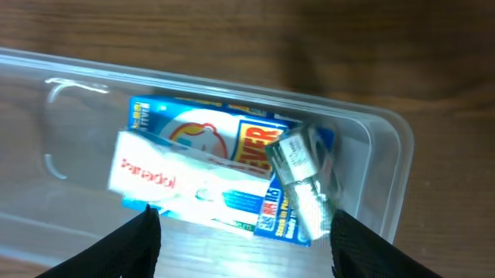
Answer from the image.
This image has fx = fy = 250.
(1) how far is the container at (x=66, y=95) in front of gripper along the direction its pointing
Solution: 17.6 cm
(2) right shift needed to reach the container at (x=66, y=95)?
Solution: no
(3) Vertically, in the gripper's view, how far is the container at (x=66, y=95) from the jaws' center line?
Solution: up 0.5 cm
